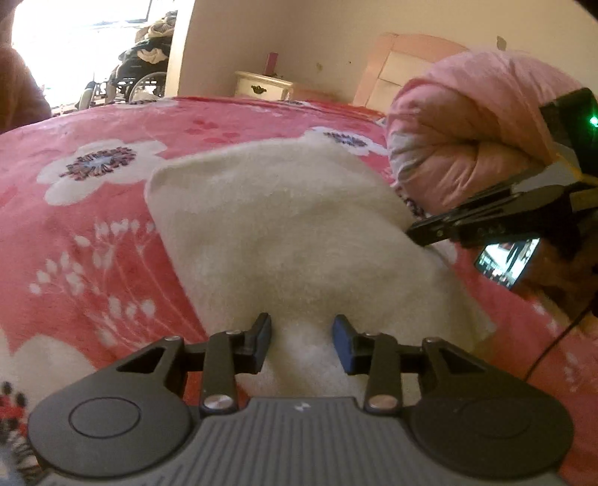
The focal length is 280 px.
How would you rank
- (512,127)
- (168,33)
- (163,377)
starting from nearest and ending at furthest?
(163,377)
(512,127)
(168,33)

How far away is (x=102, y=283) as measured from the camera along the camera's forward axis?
0.17 metres

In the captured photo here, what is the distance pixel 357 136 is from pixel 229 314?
0.75 meters

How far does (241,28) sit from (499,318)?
71.84 inches

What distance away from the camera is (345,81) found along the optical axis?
1380 millimetres

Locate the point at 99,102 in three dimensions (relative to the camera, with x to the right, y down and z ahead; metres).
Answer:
(-1.553, -1.158, 1.461)

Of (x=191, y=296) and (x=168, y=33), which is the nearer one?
(x=191, y=296)

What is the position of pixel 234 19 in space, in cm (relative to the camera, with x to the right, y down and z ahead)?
(-39.9, -138.7, 116.7)

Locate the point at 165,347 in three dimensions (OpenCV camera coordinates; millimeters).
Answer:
(-44, 30, 79)

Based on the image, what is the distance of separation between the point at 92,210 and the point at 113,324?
0.16 metres

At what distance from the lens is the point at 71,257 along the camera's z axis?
0.18 meters

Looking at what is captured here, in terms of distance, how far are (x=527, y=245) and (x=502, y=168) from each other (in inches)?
4.61

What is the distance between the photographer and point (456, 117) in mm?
324

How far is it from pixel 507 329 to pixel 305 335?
252mm

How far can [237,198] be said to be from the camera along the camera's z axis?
193 mm

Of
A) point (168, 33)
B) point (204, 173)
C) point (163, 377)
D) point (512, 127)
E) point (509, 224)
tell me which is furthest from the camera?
point (168, 33)

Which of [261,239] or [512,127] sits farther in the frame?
[512,127]

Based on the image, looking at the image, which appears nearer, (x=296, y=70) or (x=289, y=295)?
(x=289, y=295)

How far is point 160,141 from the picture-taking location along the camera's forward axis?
0.41 metres

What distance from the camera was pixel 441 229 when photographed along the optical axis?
0.629 ft

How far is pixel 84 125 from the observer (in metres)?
0.43

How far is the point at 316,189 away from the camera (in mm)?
203
